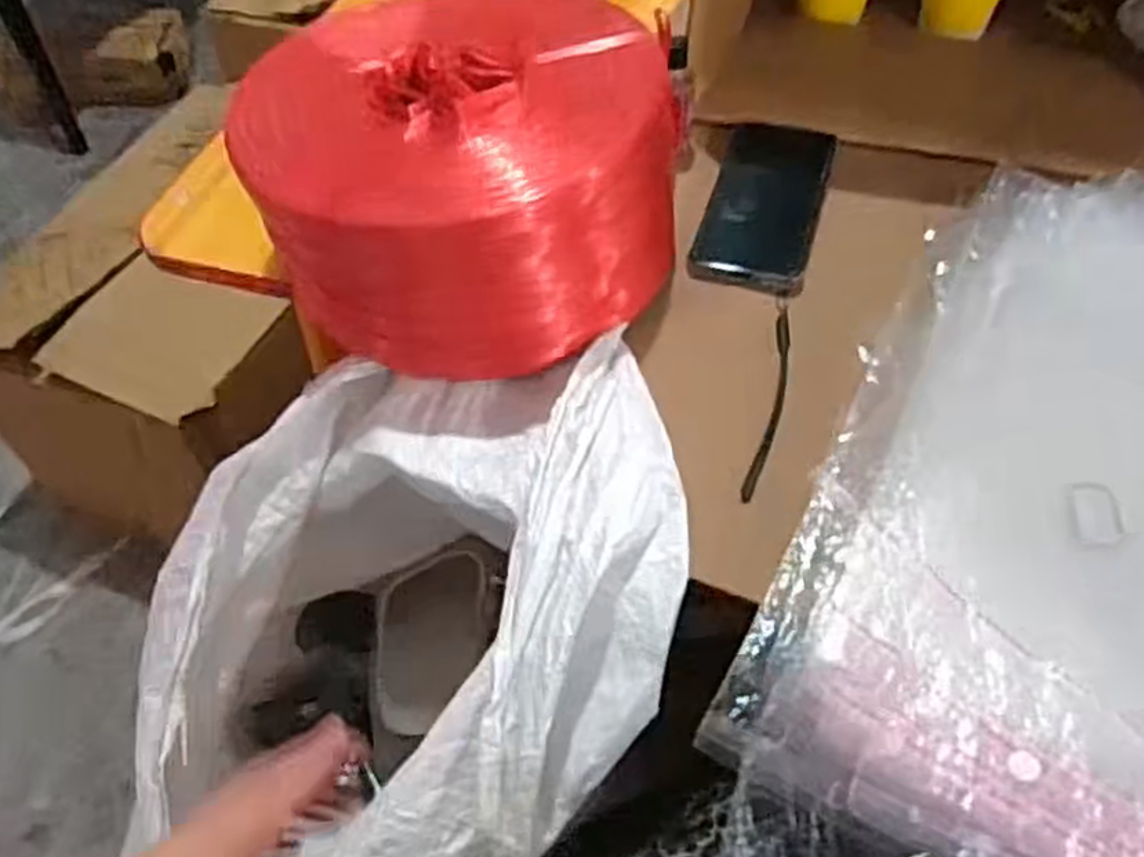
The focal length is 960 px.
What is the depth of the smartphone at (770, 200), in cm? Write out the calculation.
Edges: (784, 126), (742, 289)
True size across the line of sight ≈ 11.9 cm
Size in pixels = √((784 - 742)² + (289 - 126)²) = 168 px
Distance = focal length × true size / size in pixels = 960 × 11.9 / 168 = 68.0 cm
